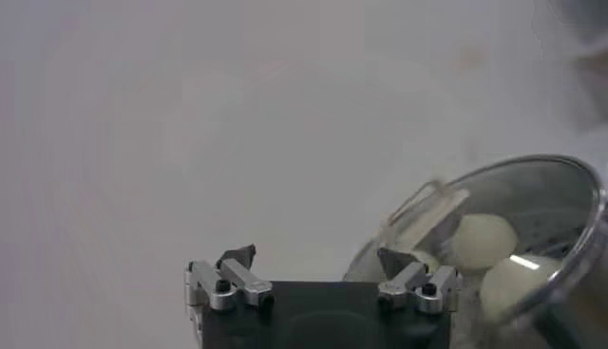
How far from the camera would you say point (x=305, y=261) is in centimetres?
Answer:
65.5 cm
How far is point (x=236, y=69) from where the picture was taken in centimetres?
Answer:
65.9 cm
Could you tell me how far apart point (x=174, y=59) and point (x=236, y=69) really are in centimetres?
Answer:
12.7 cm
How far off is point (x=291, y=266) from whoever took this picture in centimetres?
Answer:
65.0 cm
